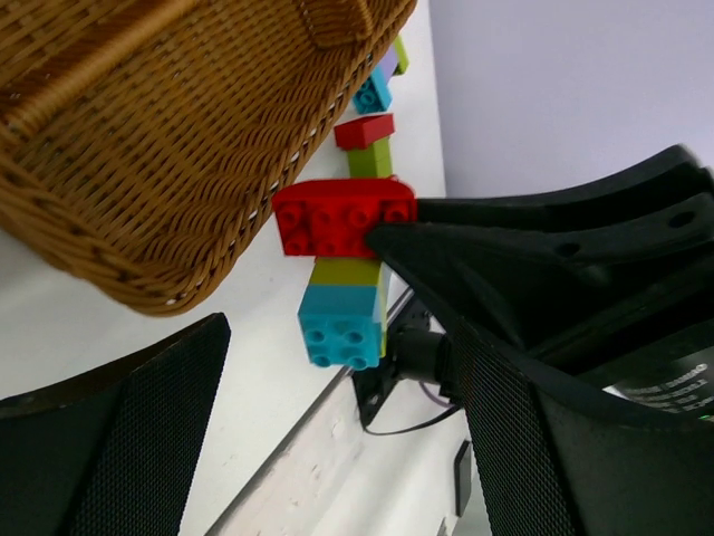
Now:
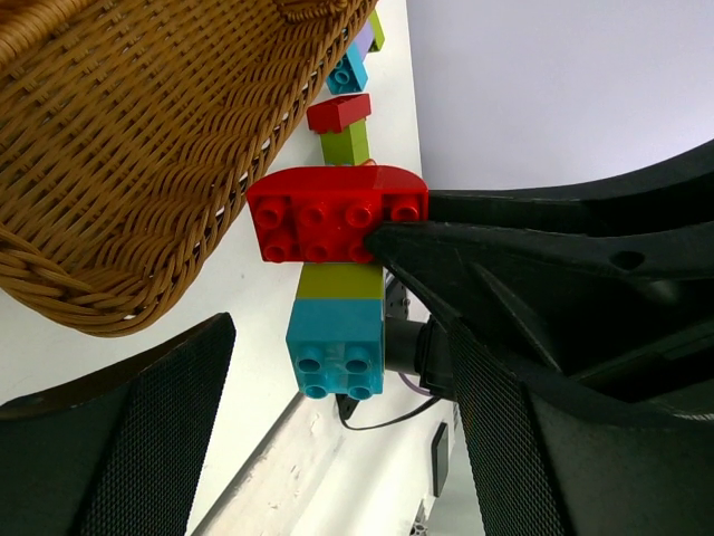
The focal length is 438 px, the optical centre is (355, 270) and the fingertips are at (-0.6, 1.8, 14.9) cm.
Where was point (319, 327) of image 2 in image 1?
[325, 306]
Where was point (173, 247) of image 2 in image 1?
[211, 244]
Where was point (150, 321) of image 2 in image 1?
[189, 306]
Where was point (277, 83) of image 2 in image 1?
[306, 102]
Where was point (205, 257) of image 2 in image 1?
[239, 254]
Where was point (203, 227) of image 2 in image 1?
[238, 227]
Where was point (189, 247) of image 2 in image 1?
[225, 244]
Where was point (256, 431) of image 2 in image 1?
[280, 427]
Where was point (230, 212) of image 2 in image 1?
[262, 215]
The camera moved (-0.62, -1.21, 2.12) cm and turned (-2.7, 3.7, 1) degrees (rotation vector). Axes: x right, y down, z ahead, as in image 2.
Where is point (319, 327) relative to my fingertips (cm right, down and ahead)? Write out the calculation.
Same point in image 1: (325, 306)
Lens distortion: small
Without the rotation = (325, 306) rotated by (2.7, -3.7, -1) degrees = (297, 286)
Parallax in y = 286 - 327 = -41 px
Pixels from centre = 286 - 270 = 16 px
Depth = (focal length · move down - pixels from centre · move ahead) / parallax = (438 · (-1.21) - 16 · 2.12) / (-41) = (-529.98 - 33.92) / (-41) = -563.9 / (-41) = 13.8 cm
Right of the camera = (x - centre x) · depth / focal length = (319 - 355) · 13.8 / 438 = -1.1 cm
Down from the camera = (y - centre y) · depth / focal length = (327 - 270) · 13.8 / 438 = 1.8 cm
From the fingertips = (right, down, depth) - fingertips = (-1.1, 1.8, 13.8) - (-0.6, 1.8, 14.9) = (-0.5, 0.0, -1.1) cm
Between the fingers? yes
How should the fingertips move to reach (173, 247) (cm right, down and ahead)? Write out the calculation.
Same point in image 1: (211, 244)
Lens distortion: small
Without the rotation = (211, 244) rotated by (2.7, -3.7, -1) degrees = (178, 225)
Parallax in y = 225 - 247 = -22 px
Pixels from centre = 225 - 270 = -45 px
Depth = (focal length · move down - pixels from centre · move ahead) / parallax = (438 · (-1.21) - (-45) · 2.12) / (-22) = (-529.98 - (-95.4)) / (-22) = -434.58 / (-22) = 19.8 cm
Right of the camera = (x - centre x) · depth / focal length = (173 - 355) · 19.8 / 438 = -8.2 cm
Down from the camera = (y - centre y) · depth / focal length = (247 - 270) · 19.8 / 438 = -1.0 cm
From the fingertips = (right, down, depth) - fingertips = (-8.2, -1.0, 19.8) - (-0.6, 1.8, 14.9) = (-7.6, -2.8, 4.9) cm
Between the fingers? no
